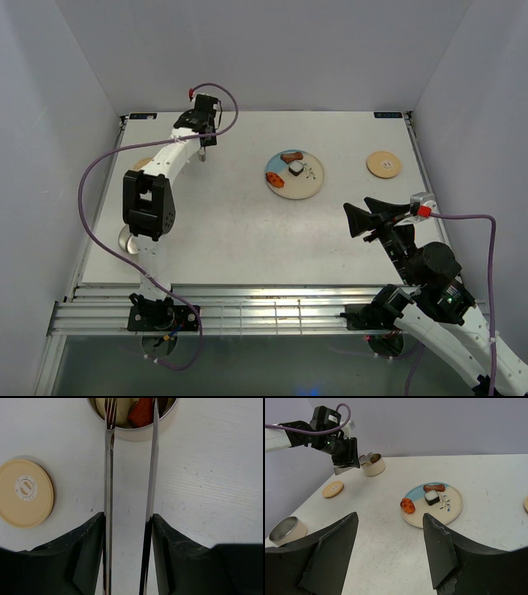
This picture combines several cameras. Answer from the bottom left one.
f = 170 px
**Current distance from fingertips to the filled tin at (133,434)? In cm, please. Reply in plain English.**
The straight-line distance between the gripper tips and the filled tin at (133,434) is 12.1 centimeters.

